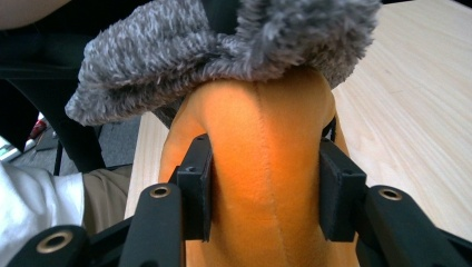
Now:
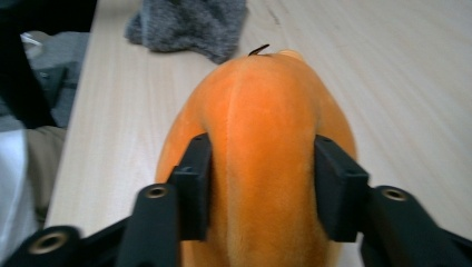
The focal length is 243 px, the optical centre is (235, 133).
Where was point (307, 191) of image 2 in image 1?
moved
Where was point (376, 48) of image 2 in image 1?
[435, 94]
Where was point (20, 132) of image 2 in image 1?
[79, 177]
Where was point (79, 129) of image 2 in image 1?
[140, 181]
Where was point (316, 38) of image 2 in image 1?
[367, 84]
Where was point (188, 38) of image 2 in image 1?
hidden
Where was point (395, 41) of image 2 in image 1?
[455, 86]
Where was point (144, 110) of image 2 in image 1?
hidden
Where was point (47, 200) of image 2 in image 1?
hidden
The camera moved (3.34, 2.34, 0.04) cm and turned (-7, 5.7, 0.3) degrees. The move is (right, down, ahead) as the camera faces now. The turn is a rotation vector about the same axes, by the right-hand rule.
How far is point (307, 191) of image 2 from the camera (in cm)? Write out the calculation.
Match in image 1: it moved, so can't triangulate
Estimated depth ≈ 8.1 cm
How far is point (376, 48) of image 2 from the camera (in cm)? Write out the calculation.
Match in image 1: (435, 94)
Lens distortion: small
Corrected for the turn = (435, 94) rotated by (7, -5.7, -0.3) degrees = (402, 66)
Shift in x = 402 − 376 = 26 px
Pixels from centre = 402 − 235 = 167 px
Depth = (focal length × move right − pixels from centre × move ahead) ÷ shift = (243 × 3.34 − 167 × 0.04) ÷ 26 = (811.62 − 6.68) ÷ 26 = 804.94 ÷ 26 = 31.0 cm
